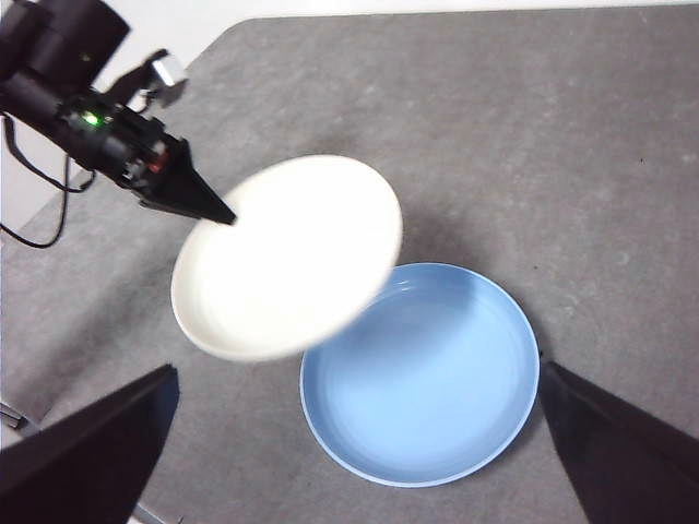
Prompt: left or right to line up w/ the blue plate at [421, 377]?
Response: Right!

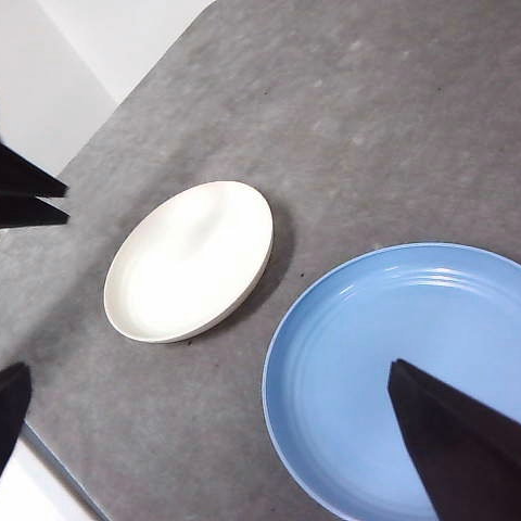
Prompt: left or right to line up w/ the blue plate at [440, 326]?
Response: Right!

